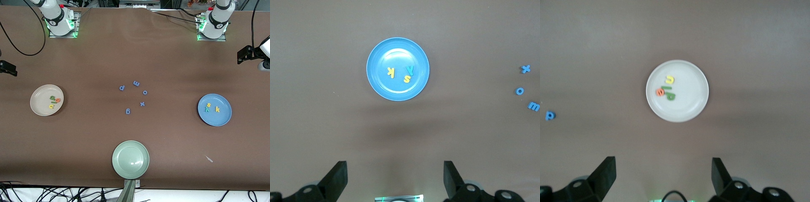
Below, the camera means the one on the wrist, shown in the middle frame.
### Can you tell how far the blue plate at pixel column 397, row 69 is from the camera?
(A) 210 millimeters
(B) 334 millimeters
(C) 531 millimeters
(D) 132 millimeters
(C) 531 millimeters

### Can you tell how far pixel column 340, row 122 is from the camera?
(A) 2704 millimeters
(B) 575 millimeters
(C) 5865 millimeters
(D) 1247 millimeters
(B) 575 millimeters

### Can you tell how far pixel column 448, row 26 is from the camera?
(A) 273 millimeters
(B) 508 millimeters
(B) 508 millimeters

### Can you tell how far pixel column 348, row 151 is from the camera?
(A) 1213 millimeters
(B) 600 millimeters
(B) 600 millimeters

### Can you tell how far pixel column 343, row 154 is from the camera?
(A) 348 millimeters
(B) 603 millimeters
(B) 603 millimeters

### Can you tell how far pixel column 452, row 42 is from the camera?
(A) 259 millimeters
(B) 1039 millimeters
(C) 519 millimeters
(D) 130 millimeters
(C) 519 millimeters

